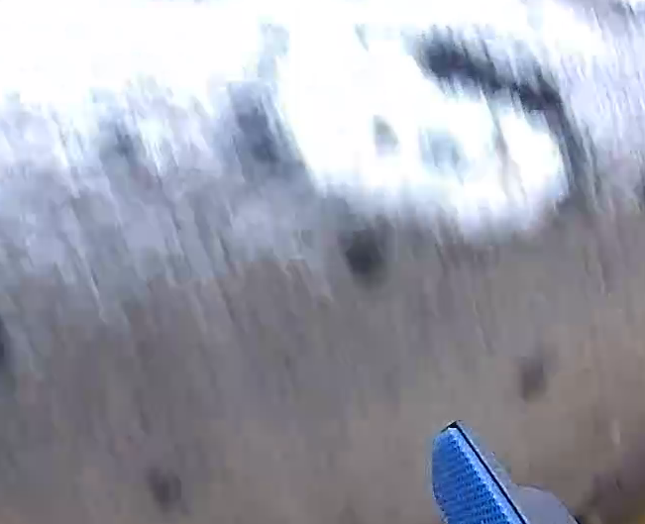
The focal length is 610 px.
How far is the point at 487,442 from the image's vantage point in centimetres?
18.3

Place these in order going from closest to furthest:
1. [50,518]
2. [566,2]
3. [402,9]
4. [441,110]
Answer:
[50,518], [441,110], [402,9], [566,2]

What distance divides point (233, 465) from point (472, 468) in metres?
0.066

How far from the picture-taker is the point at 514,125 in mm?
185

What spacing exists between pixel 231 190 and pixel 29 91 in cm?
7.1

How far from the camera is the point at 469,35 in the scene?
0.213 metres

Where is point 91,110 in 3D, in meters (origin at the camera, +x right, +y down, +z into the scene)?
(-0.063, -0.042, 0.156)

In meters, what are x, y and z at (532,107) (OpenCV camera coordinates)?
(0.072, -0.051, 0.192)

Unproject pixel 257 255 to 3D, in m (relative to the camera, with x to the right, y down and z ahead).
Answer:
(-0.015, -0.002, 0.144)

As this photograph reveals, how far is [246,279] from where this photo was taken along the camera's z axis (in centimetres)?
14.1

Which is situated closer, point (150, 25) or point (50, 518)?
point (50, 518)

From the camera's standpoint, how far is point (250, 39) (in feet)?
0.617

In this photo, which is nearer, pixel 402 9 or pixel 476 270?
pixel 476 270

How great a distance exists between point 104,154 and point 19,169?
23 mm

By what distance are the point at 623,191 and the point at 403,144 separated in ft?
0.271

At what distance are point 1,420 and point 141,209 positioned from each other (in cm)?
6.0

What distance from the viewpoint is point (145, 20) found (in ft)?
0.624

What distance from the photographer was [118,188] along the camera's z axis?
0.470 feet

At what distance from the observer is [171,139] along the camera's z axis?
15.5cm

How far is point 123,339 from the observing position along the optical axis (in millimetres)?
130

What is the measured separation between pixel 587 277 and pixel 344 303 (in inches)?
3.33

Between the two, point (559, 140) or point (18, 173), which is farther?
point (559, 140)

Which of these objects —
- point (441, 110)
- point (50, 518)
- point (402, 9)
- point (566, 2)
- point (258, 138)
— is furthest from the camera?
point (566, 2)
